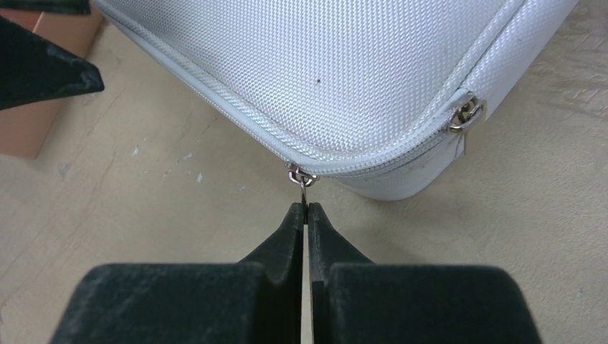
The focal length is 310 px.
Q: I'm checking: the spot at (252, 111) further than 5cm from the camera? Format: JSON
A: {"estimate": true}
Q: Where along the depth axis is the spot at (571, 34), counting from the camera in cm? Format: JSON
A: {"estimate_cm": 17.3}
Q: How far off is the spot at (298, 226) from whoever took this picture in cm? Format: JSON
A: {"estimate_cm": 11.0}
